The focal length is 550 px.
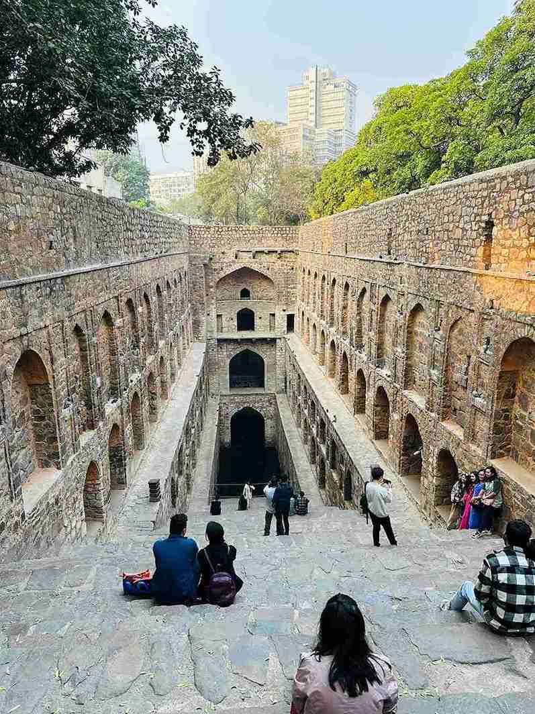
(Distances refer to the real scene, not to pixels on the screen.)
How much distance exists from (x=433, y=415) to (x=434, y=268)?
2594 millimetres

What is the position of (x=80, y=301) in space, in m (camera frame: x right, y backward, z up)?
(-2.97, -8.66, 0.88)

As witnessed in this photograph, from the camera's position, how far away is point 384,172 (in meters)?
22.8

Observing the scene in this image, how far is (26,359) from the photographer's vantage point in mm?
7156

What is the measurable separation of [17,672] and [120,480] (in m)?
7.03

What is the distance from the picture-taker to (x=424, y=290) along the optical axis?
9.88m

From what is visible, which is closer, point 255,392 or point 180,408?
point 180,408

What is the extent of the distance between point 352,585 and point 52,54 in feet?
26.2

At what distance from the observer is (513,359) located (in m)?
7.42

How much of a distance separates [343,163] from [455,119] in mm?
10726

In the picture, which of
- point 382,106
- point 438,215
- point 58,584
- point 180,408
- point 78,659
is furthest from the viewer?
point 382,106

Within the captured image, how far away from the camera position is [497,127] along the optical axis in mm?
16453

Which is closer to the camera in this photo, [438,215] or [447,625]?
[447,625]

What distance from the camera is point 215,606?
4992 mm

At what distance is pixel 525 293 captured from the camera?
22.3ft

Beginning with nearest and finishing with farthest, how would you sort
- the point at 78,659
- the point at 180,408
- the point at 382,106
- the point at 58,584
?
the point at 78,659 → the point at 58,584 → the point at 180,408 → the point at 382,106

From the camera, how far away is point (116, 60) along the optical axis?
951 centimetres

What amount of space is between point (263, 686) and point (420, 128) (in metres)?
20.4

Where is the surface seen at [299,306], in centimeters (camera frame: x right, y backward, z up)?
(155, -2623, 243)

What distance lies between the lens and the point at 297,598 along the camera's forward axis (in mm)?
5375

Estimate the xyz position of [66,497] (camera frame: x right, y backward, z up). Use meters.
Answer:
(-2.85, -7.72, -1.99)

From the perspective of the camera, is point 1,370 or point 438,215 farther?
point 438,215

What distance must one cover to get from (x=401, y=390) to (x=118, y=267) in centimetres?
637
